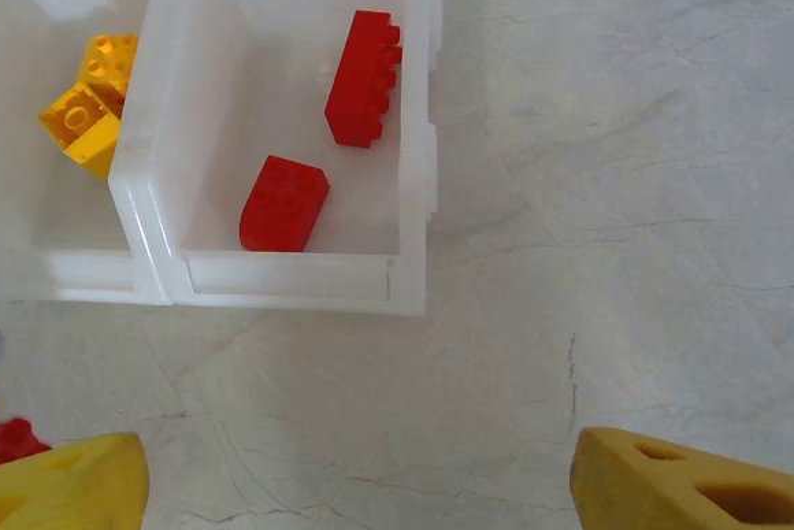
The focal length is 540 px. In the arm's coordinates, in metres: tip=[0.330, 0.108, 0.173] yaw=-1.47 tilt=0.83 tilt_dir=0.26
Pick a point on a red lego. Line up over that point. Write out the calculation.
Red lego: at (357, 104)
Going straight down, the gripper lands at: (415, 458)
Error right in the image ≈ -0.019 m
Error up in the image ≈ 0.164 m
Image right, in the arm's axes = (cos(yaw), sin(yaw)) = (cos(-1.47), sin(-1.47)) = (0.101, -0.995)
Image up, in the arm's axes = (-sin(yaw), cos(yaw)) = (0.995, 0.101)
Move = error right × image right + error up × image up = -0.019 × (0.101, -0.995) + 0.164 × (0.995, 0.101) = (0.161, 0.035) m
New position = tip + move = (0.330, 0.108) + (0.161, 0.035) = (0.491, 0.143) m
Distance to move = √(0.161² + 0.035²) = 0.165 m
Lined up before moving (within 0.02 m)? 0.165 ≥ 0.02, so no
